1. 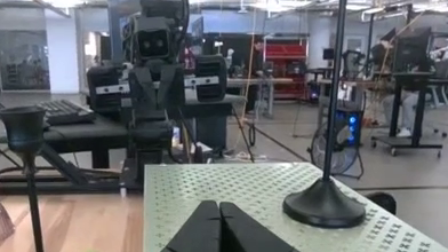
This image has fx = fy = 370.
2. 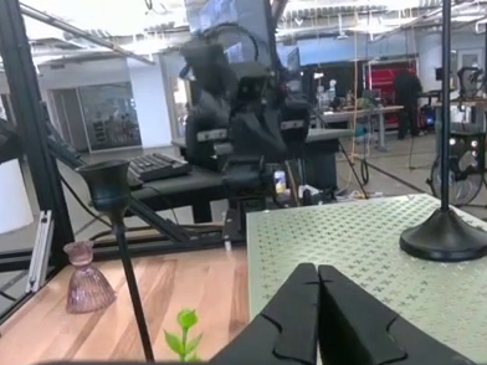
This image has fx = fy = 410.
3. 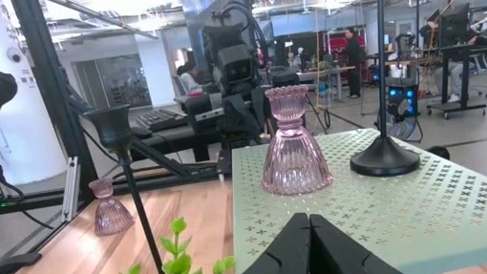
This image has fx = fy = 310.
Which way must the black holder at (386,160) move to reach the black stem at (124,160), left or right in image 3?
Left.
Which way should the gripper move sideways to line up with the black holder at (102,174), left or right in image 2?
Left.
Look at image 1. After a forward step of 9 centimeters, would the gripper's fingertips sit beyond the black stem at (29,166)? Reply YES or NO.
NO.
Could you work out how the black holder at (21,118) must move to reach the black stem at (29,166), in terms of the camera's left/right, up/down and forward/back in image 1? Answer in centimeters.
Right: 0.0 centimeters; down: 3.2 centimeters; forward: 1.2 centimeters.
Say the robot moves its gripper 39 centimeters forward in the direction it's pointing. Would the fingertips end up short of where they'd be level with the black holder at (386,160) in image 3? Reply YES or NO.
NO.
